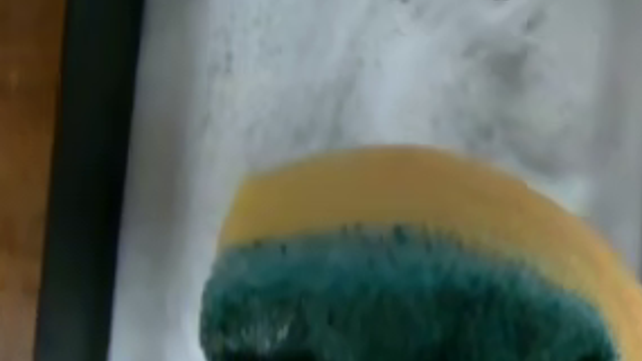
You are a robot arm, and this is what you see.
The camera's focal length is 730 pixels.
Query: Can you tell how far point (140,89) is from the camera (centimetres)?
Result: 26.3 cm
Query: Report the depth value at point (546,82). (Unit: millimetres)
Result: 233 mm
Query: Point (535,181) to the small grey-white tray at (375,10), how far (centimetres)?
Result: 7.8 cm
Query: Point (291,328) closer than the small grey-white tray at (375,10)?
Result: yes
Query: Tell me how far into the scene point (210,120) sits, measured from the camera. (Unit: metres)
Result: 0.257 m
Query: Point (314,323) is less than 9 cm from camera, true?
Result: yes
